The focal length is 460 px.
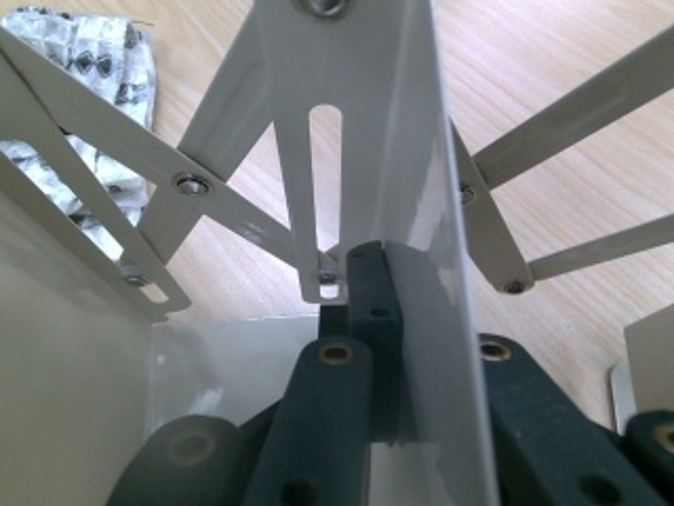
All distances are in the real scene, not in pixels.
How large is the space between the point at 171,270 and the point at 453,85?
0.186m

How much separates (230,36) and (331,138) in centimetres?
10.1

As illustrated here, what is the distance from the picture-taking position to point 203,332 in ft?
0.651

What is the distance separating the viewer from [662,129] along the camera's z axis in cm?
25.3

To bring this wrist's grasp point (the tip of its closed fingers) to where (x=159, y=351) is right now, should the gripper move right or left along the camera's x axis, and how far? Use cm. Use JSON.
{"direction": "left", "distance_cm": 8.6}

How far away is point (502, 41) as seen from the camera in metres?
0.282

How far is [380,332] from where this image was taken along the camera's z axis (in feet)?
0.258

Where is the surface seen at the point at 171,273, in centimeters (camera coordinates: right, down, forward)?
(-7.5, 0.9, 21.0)

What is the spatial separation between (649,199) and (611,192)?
2.0 cm

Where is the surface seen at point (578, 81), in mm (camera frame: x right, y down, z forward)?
(143, -102, 268)

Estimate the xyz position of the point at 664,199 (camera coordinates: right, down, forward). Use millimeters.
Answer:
(170, -28, 232)

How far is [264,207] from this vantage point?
227mm

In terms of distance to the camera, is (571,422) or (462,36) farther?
(462,36)

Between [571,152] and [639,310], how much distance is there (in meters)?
0.090

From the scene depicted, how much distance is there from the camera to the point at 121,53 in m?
0.237

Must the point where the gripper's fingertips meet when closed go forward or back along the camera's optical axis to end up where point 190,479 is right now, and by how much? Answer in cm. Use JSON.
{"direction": "back", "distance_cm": 6.1}

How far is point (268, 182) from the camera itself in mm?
233

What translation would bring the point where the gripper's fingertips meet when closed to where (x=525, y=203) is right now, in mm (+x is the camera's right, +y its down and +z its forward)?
(85, -31, 117)

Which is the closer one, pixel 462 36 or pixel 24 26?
pixel 24 26

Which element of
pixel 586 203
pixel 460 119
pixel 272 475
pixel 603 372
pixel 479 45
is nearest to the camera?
pixel 272 475

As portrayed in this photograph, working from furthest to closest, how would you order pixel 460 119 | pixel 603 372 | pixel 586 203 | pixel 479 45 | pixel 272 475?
pixel 479 45 > pixel 460 119 > pixel 586 203 > pixel 603 372 > pixel 272 475

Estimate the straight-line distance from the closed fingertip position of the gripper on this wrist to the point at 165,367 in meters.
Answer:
0.123

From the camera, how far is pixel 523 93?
263 millimetres

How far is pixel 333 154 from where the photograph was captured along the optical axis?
0.791ft

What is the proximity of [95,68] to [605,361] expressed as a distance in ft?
0.918

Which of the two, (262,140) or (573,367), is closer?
(573,367)

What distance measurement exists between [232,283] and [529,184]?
157 mm
